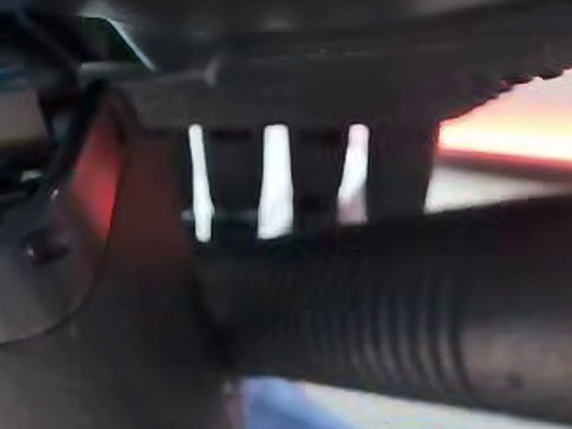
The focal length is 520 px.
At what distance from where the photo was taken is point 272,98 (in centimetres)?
6.4

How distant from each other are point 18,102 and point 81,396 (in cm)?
3.3

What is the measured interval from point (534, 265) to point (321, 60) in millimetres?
30

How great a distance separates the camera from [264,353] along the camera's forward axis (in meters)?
0.071

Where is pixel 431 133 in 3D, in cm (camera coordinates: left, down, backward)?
(-2.7, -1.5, -10.6)

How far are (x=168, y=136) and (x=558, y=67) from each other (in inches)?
1.76

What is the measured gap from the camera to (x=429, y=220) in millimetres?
64

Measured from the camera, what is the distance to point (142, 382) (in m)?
0.062

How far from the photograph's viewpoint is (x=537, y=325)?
0.054 m

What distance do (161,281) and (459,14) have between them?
4.2 centimetres

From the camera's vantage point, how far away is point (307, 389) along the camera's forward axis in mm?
192

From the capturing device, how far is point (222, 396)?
74 mm

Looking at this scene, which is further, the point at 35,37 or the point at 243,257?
the point at 243,257

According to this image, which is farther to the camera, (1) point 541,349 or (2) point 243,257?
(2) point 243,257

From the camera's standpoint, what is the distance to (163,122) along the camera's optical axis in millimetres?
69

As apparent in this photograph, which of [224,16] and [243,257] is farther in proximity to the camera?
[243,257]

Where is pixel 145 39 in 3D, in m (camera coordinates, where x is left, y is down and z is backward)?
(0.014, -0.017, -0.055)

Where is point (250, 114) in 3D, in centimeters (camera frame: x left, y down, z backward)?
(0.5, -1.2, -6.7)

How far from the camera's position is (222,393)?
74 millimetres

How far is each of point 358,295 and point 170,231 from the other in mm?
25
